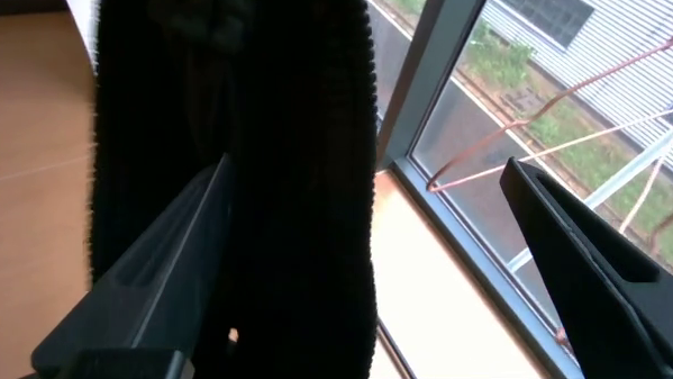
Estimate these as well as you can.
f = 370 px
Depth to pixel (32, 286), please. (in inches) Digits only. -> 43.6
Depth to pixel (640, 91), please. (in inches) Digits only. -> 31.4
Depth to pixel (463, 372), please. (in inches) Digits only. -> 44.9
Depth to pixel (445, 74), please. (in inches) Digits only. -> 50.6
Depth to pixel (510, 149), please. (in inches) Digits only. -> 45.4
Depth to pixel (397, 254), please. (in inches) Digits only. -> 53.6
